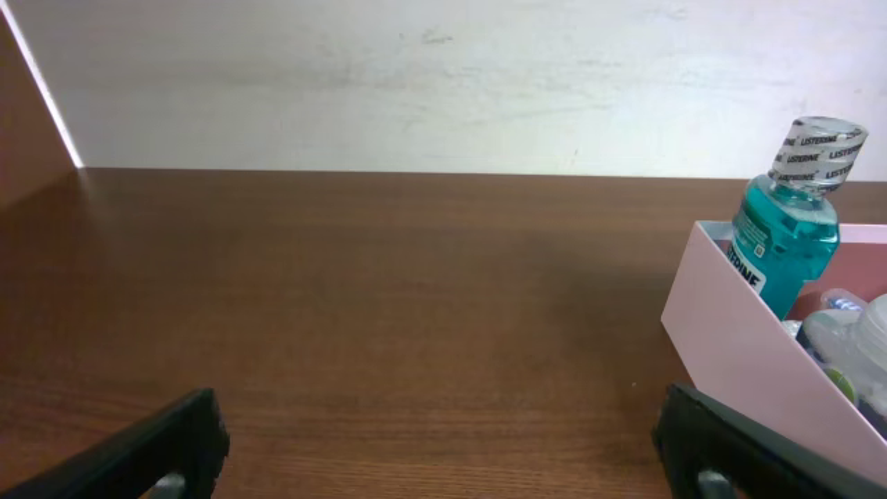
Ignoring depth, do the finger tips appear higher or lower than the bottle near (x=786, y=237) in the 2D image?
lower
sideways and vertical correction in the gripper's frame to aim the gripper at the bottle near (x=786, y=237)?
0.183 meters to the right, then 0.026 meters down
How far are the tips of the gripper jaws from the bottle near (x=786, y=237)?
about 0.237 meters
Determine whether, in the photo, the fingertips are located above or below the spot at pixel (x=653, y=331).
below
